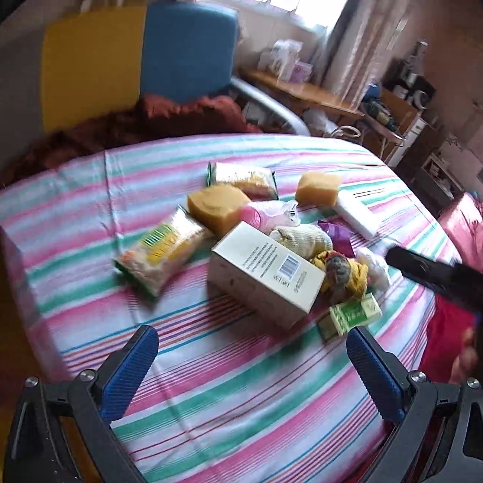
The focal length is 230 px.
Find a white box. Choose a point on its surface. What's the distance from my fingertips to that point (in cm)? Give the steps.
Where the fingertips would meet: at (251, 320), depth ≈ 13.1 cm
White box: at (252, 267), depth ≈ 19.5 cm
Ahead = object depth − fingertip depth = 19.5 − 13.1 = 6.4 cm
Right of the fingertips ≈ 0.1 cm
Down from the fingertips ≈ -2.9 cm
Distance = √(ahead² + right² + down²) = √(6.4² + 0.1² + (-2.9)²) = 7.0 cm
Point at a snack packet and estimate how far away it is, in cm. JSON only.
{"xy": [152, 260], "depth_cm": 20.4}
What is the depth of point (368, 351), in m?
0.086
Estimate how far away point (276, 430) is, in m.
0.161
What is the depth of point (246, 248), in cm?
20.5
